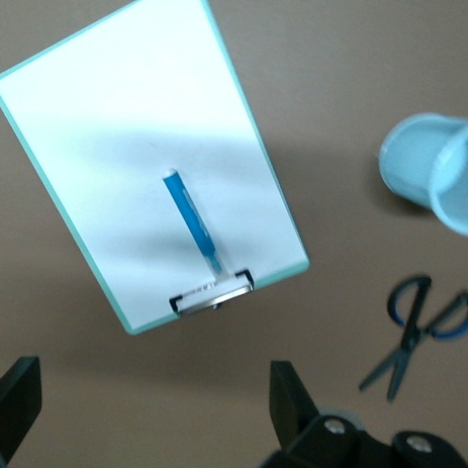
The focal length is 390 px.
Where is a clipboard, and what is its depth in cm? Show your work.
Location: (133, 99)
Edges: (61, 214), (253, 118)
Apparent size = sqrt((253 - 61)^2 + (214 - 118)^2) = 215 px
Actual size ≈ 22.1 cm
Distance = focal length * actual size / apparent size = 390 * 22.1 / 215 = 40.1 cm
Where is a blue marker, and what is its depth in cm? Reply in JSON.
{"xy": [174, 182], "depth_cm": 38.9}
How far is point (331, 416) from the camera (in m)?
0.11
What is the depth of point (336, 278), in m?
0.43
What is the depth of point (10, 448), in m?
0.12
